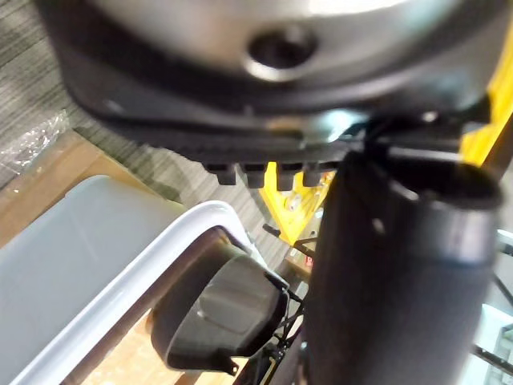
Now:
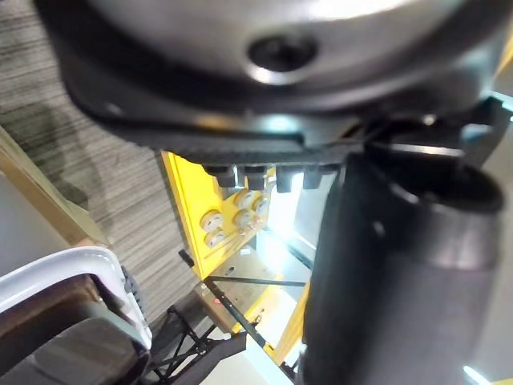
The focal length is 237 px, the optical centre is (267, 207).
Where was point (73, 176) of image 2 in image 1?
[162, 176]
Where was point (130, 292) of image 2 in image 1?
[253, 242]
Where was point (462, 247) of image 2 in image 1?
moved
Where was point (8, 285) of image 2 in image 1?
[160, 245]
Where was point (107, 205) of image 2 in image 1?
[196, 195]
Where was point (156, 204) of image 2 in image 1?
[232, 185]
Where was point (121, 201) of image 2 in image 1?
[204, 190]
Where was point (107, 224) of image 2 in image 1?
hidden
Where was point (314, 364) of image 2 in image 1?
on the gripper
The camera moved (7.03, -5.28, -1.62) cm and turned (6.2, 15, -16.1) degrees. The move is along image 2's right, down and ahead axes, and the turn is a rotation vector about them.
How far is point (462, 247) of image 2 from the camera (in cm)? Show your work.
Same point in image 1: it moved, so can't triangulate
Estimated depth ≈ 4.1 cm
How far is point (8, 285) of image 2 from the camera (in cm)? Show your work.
Same point in image 1: (160, 245)
Lens distortion: too large to triangulate
Estimated depth ≈ 23.5 cm
